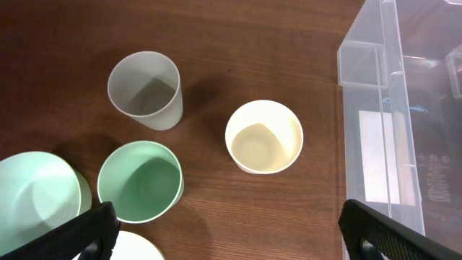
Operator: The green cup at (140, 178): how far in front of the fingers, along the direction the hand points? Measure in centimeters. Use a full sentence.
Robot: The green cup at (140, 178) lies ahead of the gripper tips, along the gripper axis, by 16.2 centimeters.
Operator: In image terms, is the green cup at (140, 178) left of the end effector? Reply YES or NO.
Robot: YES
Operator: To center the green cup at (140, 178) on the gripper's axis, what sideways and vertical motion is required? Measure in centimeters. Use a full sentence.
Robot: To center the green cup at (140, 178) on the tool axis, the gripper moves 11.2 centimeters to the left and 10.7 centimeters down.
